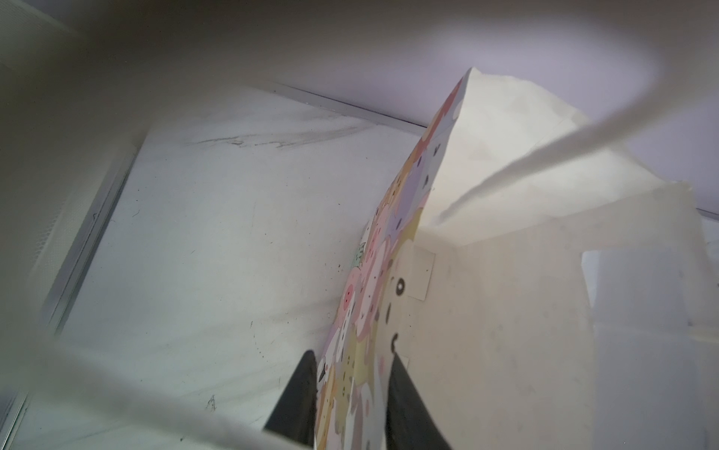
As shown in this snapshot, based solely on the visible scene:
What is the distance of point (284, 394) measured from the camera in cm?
7.2

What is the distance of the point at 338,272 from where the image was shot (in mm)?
346

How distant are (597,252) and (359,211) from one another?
0.874 feet

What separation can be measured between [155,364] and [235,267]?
0.13 metres

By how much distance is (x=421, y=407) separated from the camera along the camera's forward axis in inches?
2.66

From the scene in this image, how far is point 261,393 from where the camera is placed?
0.986 feet

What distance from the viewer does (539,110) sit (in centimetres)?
10.8

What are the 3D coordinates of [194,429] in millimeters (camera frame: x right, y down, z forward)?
(-180, 219, 283)

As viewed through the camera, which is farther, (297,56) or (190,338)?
(297,56)

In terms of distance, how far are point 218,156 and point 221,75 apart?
12.8 cm

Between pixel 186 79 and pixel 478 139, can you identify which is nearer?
pixel 478 139

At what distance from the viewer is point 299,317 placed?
325 mm

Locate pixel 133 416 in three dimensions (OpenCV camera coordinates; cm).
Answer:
(-24.4, 20.1, 27.8)

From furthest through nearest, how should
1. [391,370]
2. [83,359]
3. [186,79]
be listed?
[186,79] > [83,359] > [391,370]

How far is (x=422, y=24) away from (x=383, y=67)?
73 mm

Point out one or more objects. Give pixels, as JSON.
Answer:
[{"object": "patterned bag wall", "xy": [352, 354]}]

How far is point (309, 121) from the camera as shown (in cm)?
38.9

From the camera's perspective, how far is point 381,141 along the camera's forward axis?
40.0cm
